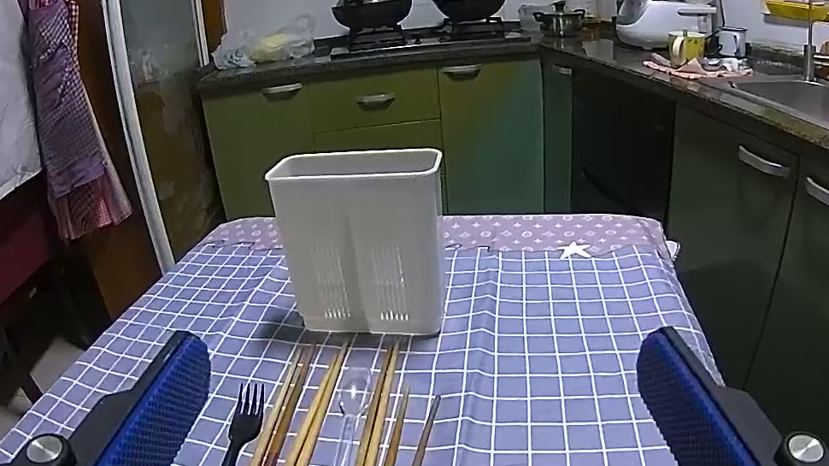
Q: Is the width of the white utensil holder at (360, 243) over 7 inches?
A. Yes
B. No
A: B. No
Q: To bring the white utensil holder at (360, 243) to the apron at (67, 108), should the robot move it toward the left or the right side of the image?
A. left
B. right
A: A. left
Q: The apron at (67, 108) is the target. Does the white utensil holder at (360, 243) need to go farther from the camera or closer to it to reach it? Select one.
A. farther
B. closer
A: A. farther
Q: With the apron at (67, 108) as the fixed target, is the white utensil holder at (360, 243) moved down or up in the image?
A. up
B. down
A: A. up
